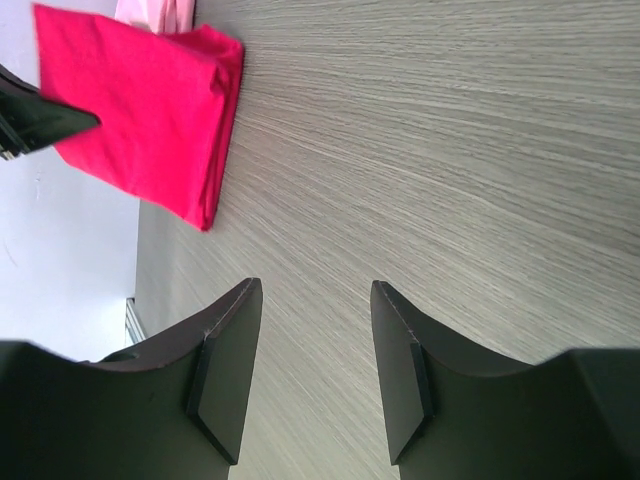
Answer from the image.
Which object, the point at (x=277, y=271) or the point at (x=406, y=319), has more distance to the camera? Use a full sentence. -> Comparing the point at (x=277, y=271) with the point at (x=406, y=319), the object at greater depth is the point at (x=277, y=271).
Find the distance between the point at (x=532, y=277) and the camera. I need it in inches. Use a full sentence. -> The camera's distance to the point at (x=532, y=277) comes out to 7.6 inches.
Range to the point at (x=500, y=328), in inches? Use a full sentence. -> In this image, the depth of the point at (x=500, y=328) is roughly 8.2 inches.
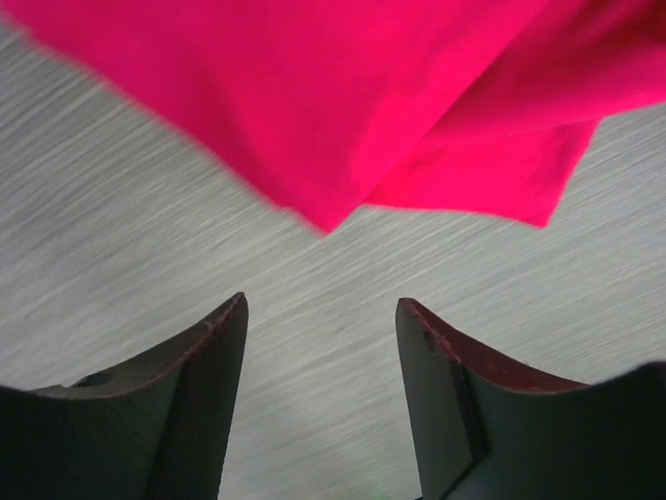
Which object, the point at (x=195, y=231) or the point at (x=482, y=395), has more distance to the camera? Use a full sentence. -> Comparing the point at (x=195, y=231) with the point at (x=482, y=395), the object at greater depth is the point at (x=195, y=231).
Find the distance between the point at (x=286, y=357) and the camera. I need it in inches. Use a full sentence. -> The camera's distance to the point at (x=286, y=357) comes out to 10.2 inches.
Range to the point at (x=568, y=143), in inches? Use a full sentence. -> In this image, the depth of the point at (x=568, y=143) is roughly 7.5 inches.
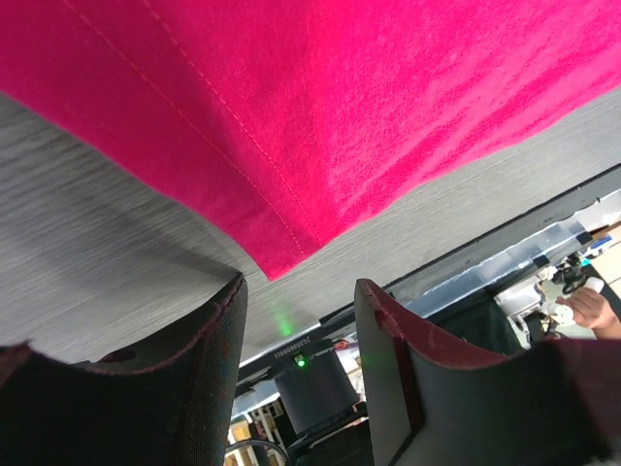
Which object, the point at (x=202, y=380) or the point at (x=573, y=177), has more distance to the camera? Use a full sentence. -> Comparing the point at (x=202, y=380) with the point at (x=573, y=177), the object at greater depth is the point at (x=573, y=177).
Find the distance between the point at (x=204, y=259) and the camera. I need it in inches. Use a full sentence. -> The camera's distance to the point at (x=204, y=259) comes out to 4.8 inches.
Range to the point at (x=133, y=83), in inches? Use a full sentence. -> In this image, the depth of the point at (x=133, y=83) is roughly 2.2 inches.
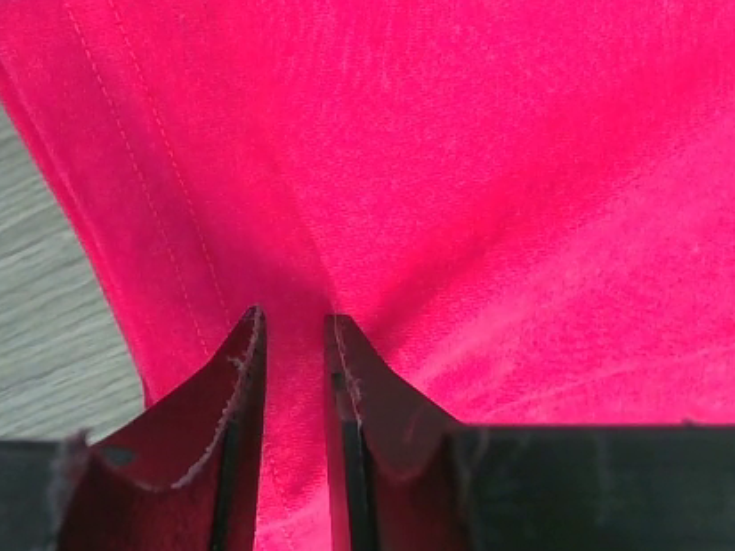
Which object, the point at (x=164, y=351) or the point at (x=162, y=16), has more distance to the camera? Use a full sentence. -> Comparing the point at (x=164, y=351) with the point at (x=162, y=16), the object at greater depth is the point at (x=164, y=351).
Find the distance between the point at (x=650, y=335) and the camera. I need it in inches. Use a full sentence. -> The camera's distance to the point at (x=650, y=335) comes out to 6.9 inches.
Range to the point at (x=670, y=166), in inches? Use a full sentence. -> In this image, the depth of the point at (x=670, y=166) is roughly 5.9 inches.
